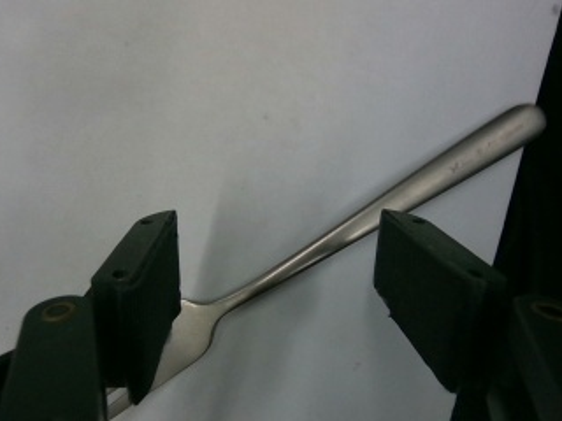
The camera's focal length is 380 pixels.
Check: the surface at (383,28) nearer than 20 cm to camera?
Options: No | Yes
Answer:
Yes
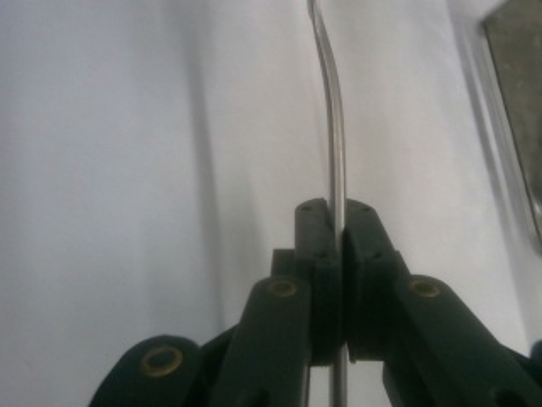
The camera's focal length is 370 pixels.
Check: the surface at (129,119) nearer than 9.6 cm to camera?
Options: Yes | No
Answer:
No
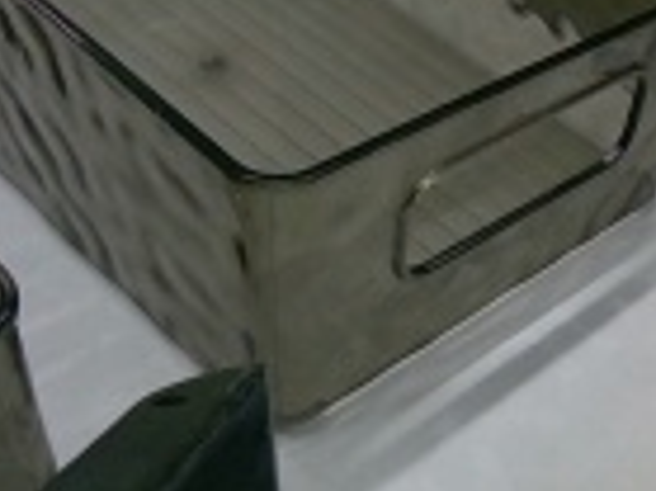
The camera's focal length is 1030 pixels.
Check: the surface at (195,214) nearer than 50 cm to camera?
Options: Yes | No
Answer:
Yes
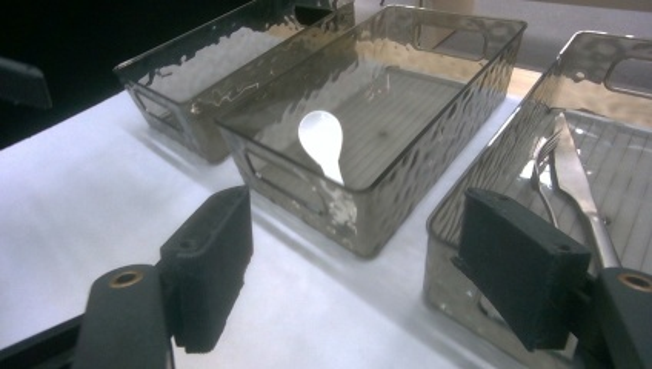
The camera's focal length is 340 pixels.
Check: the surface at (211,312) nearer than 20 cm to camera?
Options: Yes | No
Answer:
Yes
